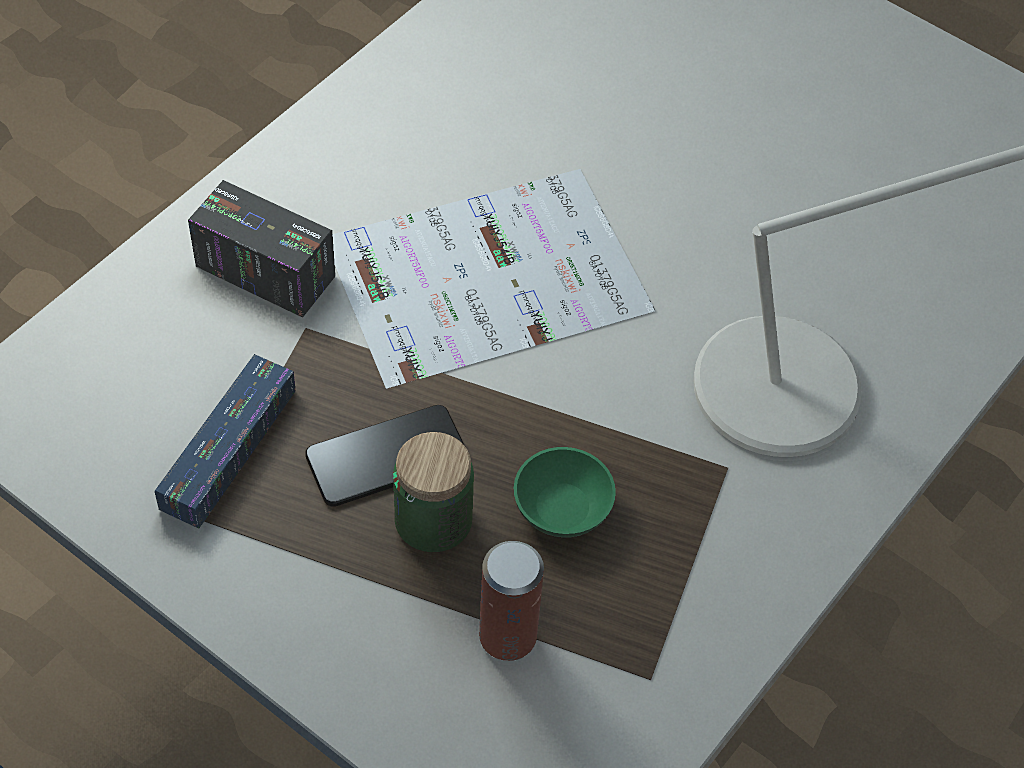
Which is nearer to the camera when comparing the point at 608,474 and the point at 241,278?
the point at 608,474

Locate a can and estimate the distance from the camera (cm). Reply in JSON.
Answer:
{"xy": [510, 600], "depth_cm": 153.3}

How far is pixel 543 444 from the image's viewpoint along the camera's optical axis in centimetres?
176.9

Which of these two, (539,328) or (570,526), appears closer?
(570,526)

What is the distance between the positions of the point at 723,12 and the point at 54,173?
114.2 cm

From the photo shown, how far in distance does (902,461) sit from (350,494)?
54.7cm

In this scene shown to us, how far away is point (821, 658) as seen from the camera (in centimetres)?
232.0

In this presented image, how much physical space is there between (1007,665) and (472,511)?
0.961 metres

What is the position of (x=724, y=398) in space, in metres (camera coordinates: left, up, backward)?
(-0.213, -0.015, -1.789)

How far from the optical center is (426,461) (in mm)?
1627

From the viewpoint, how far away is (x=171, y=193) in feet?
8.970

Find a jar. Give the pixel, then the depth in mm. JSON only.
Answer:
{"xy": [433, 492], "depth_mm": 1609}

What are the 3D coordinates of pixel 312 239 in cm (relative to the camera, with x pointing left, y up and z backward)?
(20.2, 14.6, -181.1)

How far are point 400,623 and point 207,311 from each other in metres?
0.415

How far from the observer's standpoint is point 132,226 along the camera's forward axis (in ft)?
8.837

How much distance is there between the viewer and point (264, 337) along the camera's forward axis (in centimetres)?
183.4

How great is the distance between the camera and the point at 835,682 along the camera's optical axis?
230.1 cm

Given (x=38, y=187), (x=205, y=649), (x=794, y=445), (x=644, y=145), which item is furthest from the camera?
(x=38, y=187)

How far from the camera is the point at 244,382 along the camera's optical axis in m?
1.755
